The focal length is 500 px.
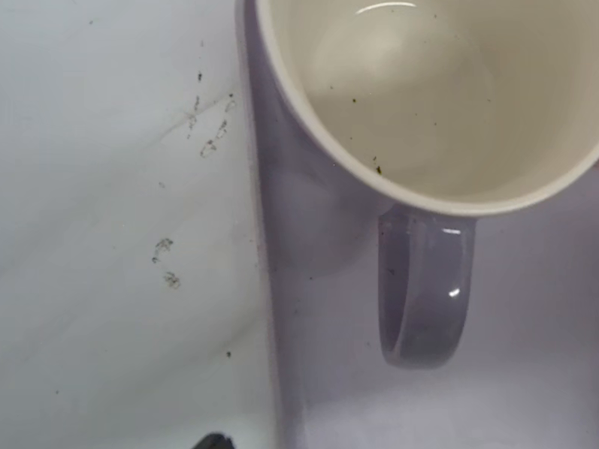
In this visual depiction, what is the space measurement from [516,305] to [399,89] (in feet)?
0.288

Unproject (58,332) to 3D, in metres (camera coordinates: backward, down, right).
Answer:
(-0.188, 0.030, -0.070)

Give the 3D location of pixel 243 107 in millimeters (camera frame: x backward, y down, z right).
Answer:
(-189, -39, -18)

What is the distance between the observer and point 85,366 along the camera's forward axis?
188mm

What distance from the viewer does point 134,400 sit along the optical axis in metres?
0.187

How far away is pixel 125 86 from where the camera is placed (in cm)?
19.1

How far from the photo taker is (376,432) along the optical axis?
0.180m

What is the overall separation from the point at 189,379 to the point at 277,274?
1.63 inches

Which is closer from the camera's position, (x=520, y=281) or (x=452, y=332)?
(x=452, y=332)

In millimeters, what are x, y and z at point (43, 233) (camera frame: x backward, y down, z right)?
(-190, 1, -76)

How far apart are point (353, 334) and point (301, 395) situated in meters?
0.025

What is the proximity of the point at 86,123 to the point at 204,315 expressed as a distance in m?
0.071

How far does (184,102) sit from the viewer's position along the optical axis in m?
0.190

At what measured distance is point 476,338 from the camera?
18.0cm

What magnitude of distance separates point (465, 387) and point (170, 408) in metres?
0.098

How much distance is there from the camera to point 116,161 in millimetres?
190

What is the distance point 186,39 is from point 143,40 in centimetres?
1.4

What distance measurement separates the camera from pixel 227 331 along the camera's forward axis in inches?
7.32

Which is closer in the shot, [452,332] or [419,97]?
[452,332]

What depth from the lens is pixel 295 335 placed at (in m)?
0.183
